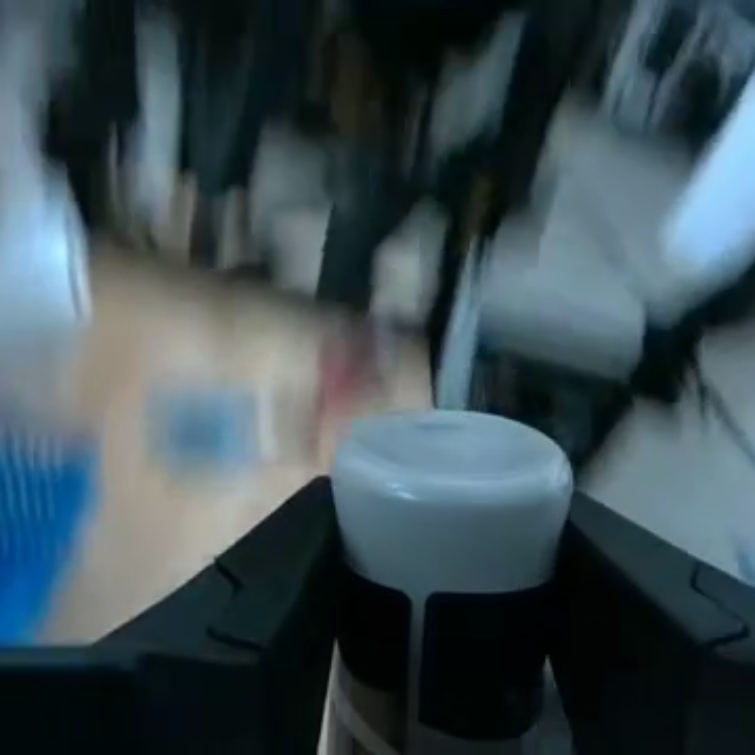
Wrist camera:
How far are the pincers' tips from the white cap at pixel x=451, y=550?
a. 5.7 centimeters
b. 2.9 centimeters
b

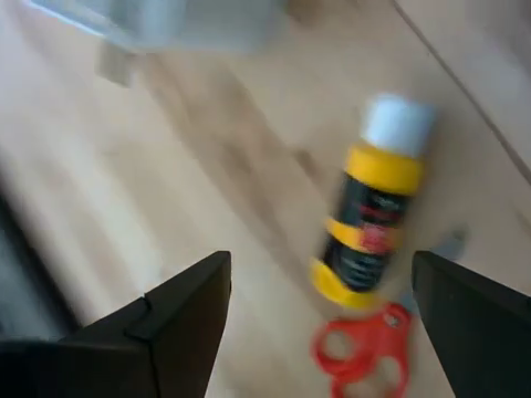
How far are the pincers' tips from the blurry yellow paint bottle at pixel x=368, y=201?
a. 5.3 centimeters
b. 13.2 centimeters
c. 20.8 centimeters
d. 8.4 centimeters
a

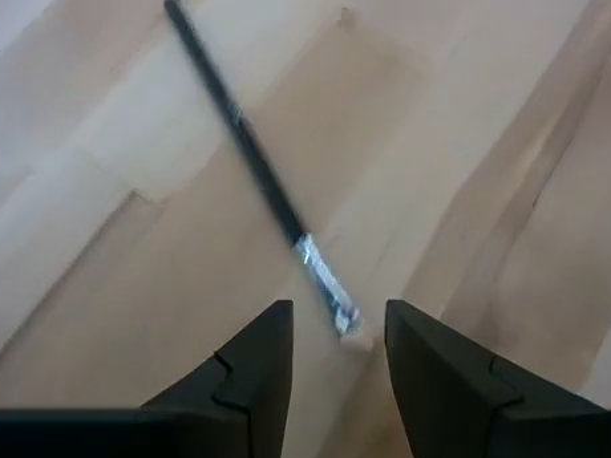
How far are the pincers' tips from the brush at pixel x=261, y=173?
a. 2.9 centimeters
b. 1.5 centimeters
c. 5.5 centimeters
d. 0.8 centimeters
c

